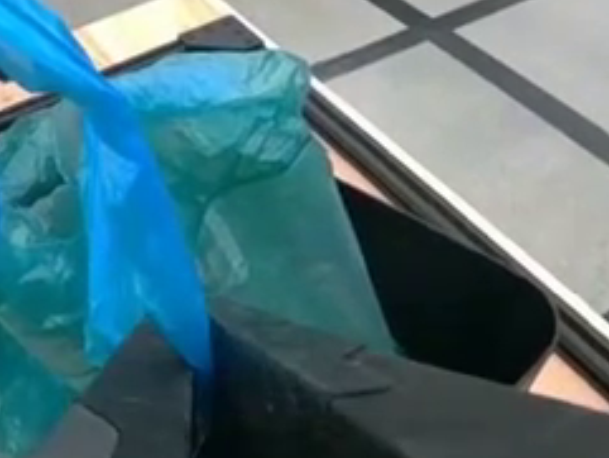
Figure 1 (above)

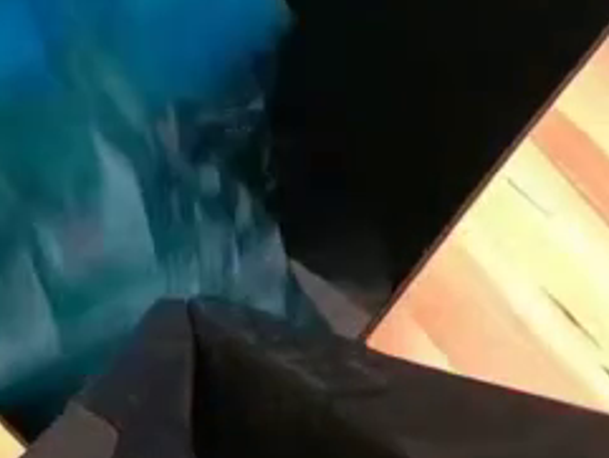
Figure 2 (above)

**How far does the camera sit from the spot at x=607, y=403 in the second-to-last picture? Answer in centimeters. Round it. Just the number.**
53

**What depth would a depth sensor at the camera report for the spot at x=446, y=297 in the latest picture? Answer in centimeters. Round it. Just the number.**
43

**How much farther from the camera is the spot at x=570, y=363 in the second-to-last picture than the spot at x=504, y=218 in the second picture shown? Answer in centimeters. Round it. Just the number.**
10

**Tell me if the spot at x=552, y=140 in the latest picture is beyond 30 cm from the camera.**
Yes.

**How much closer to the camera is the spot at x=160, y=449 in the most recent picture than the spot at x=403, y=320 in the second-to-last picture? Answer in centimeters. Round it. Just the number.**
27

